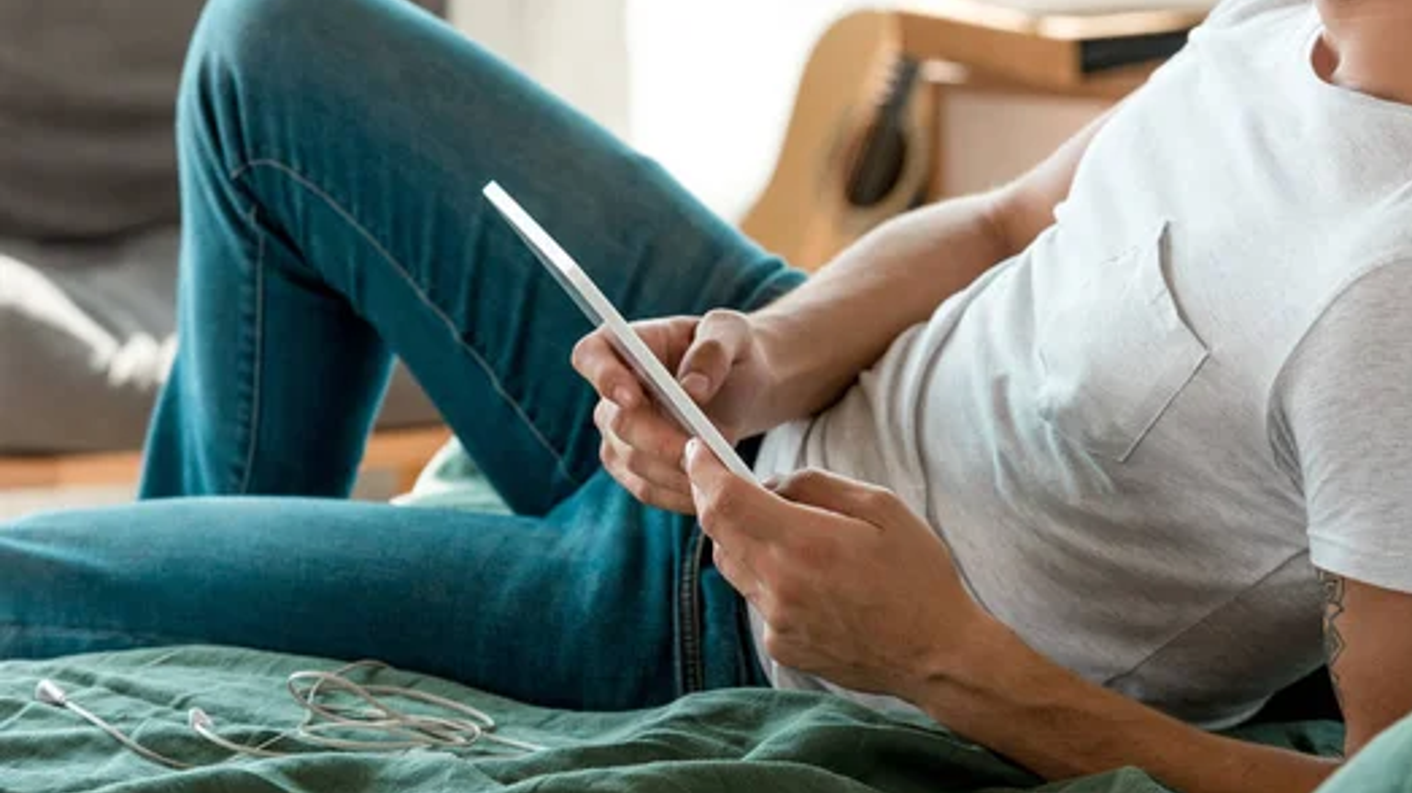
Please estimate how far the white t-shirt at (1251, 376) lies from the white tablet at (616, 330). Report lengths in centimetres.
35 centimetres.
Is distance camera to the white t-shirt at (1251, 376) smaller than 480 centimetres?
Yep.
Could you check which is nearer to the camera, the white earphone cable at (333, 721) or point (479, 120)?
The white earphone cable at (333, 721).
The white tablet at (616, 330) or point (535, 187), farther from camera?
Point (535, 187).
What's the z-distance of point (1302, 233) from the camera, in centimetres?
198 centimetres.
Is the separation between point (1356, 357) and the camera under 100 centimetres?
Nope.
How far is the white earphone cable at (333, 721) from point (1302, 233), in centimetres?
61 centimetres.
